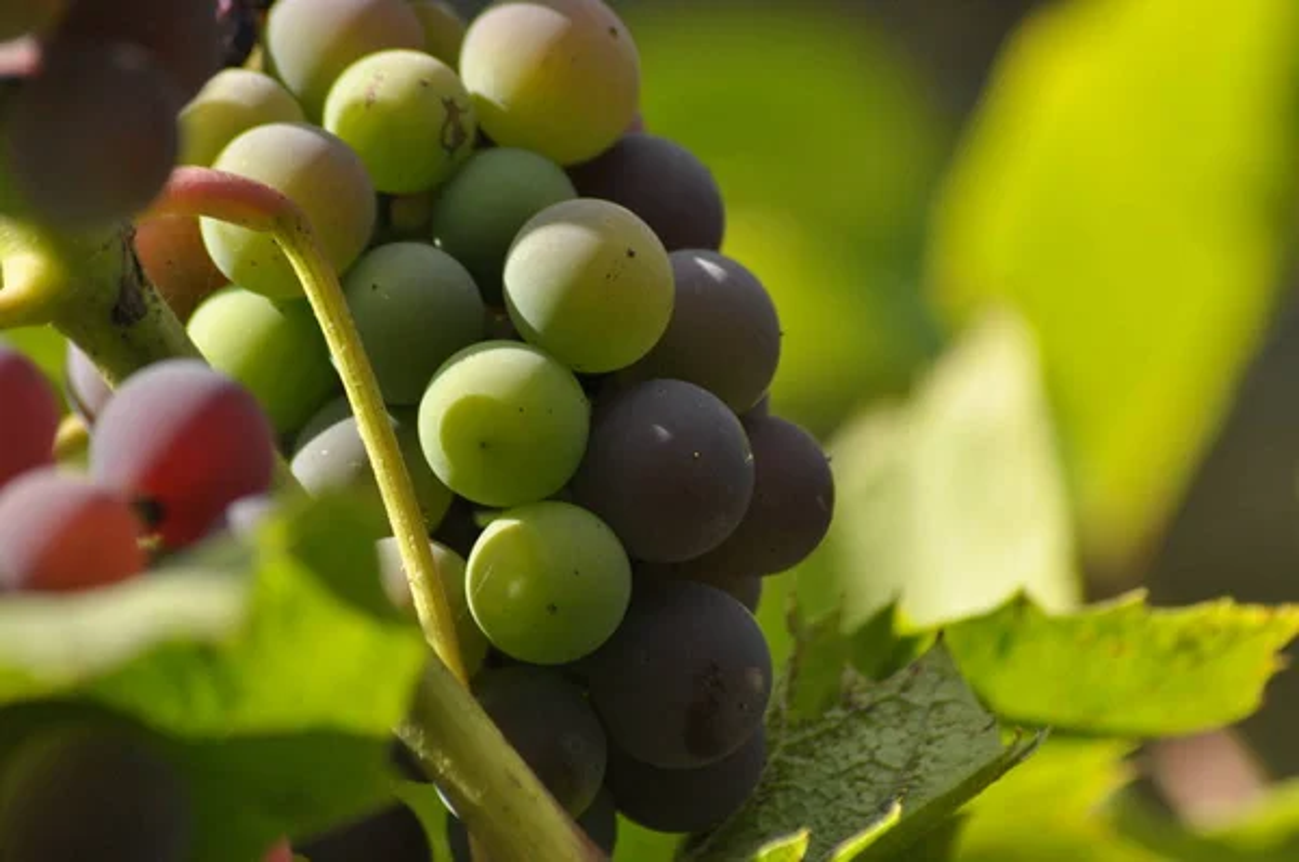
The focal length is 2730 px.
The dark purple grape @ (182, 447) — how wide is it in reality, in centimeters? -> approx. 1.2 cm
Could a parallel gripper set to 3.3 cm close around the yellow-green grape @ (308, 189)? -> yes
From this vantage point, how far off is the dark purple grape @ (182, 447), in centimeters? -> approx. 18.1 cm
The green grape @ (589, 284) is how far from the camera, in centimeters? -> approx. 21.4 cm
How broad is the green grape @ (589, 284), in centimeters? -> approx. 1.4 cm
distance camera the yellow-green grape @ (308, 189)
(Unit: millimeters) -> approx. 216 mm
